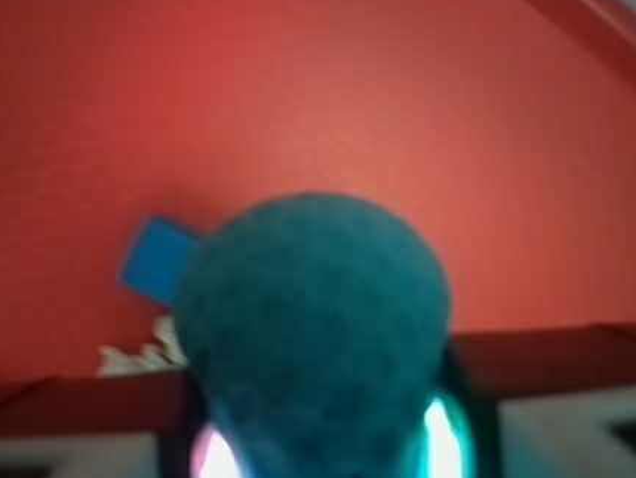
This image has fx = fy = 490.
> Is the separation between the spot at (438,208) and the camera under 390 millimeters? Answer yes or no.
Yes.
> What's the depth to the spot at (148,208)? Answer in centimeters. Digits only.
20.0
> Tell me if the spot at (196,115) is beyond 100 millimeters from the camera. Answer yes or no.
Yes.
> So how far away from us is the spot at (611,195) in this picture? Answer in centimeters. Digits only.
21.0
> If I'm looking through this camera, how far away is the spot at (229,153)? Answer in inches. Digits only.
7.9
